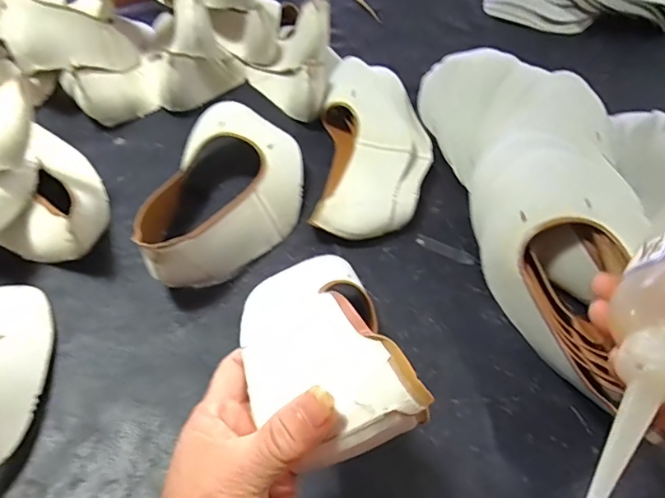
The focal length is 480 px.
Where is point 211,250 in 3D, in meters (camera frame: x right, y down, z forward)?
(-0.108, 0.001, 0.426)

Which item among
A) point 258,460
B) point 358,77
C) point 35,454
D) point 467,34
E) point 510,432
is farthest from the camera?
point 467,34

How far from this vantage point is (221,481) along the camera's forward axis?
0.19 metres

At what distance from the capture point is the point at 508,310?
1.548 feet

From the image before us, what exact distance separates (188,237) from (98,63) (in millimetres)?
321

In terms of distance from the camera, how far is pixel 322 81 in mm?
583

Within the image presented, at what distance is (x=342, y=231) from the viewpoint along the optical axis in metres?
0.49

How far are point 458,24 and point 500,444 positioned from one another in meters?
0.66

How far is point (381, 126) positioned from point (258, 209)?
0.18m

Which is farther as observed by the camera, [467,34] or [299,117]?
[467,34]

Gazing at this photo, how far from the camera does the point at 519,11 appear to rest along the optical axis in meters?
0.78

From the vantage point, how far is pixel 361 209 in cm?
50.2

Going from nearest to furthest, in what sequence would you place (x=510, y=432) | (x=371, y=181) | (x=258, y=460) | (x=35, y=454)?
1. (x=258, y=460)
2. (x=35, y=454)
3. (x=510, y=432)
4. (x=371, y=181)

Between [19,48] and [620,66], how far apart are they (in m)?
0.89

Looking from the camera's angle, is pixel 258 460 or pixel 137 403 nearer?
pixel 258 460

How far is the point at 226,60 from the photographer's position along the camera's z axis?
0.67m

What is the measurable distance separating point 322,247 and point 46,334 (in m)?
0.26

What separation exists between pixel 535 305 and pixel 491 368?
0.07m

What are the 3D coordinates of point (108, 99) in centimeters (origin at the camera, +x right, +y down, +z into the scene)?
(-25.8, -17.3, 55.1)

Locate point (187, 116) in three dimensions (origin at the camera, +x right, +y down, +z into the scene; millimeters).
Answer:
(-185, -169, 609)

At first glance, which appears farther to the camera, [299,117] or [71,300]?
[299,117]

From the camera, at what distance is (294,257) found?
0.50 m

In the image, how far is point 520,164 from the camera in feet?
1.58
